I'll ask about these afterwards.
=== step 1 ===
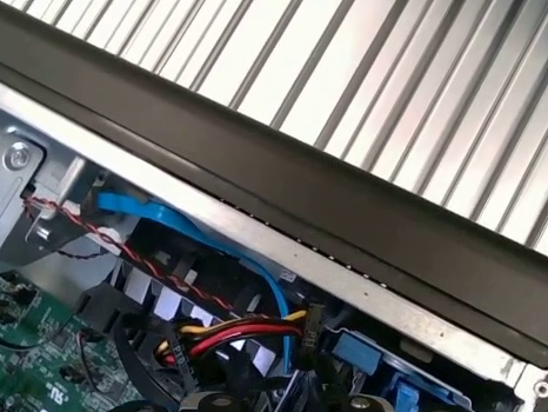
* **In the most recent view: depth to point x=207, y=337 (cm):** 14.0
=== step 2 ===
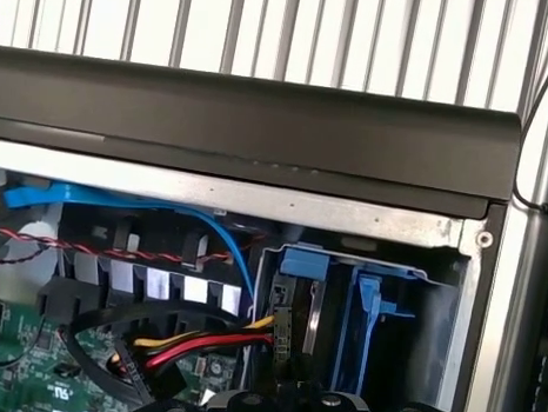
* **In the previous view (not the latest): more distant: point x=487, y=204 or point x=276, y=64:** point x=276, y=64
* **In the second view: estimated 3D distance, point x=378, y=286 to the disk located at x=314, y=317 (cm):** 2.8
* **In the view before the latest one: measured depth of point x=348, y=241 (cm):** 16.7
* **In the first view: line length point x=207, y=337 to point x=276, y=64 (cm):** 29.9
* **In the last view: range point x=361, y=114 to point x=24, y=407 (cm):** 32.8
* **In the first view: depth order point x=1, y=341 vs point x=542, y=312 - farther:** point x=1, y=341
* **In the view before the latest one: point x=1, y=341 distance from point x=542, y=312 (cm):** 33.8
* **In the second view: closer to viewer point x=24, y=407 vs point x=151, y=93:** point x=151, y=93
